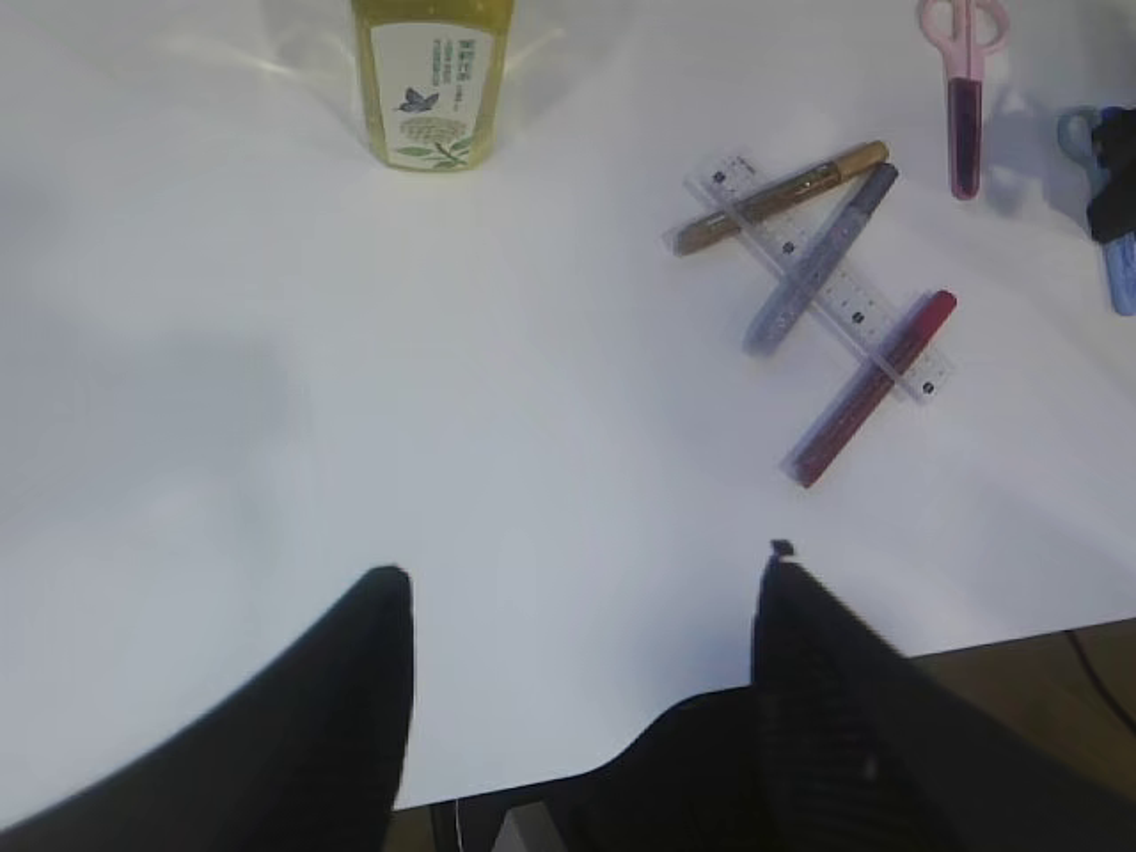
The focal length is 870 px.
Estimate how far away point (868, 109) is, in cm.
47.9
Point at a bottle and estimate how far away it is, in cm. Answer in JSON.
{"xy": [432, 54], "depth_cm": 32.0}
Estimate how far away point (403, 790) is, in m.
0.380
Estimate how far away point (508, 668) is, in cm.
39.6
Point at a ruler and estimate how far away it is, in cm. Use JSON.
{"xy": [723, 181], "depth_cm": 44.7}
